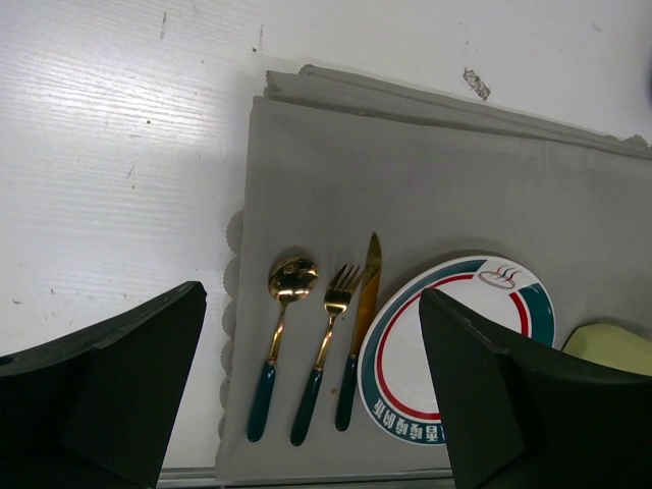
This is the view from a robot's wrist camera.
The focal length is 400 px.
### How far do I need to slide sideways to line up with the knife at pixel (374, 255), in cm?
4.6 to the right

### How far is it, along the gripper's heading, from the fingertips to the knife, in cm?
13.1

